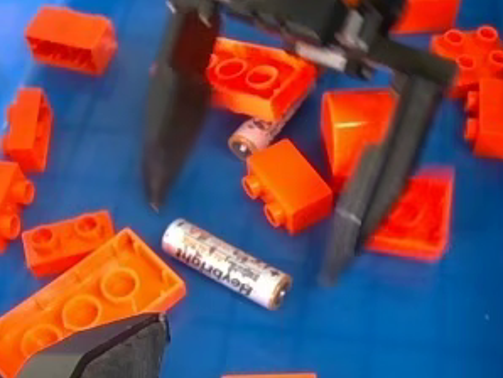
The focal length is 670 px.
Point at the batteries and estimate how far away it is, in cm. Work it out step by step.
Position in the image: (225, 260)
Endpoints: (164, 231), (285, 296)
Span in the image = sqrt((285 - 164)**2 + (296 - 231)**2) = 137 px
Real span ~ 4.8 cm
Distance from the camera = focal length * real span / span in the image = 670 * 4.8 / 137 = 23.5 cm
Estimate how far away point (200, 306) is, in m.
0.23
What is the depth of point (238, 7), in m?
0.20
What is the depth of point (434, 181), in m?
0.24
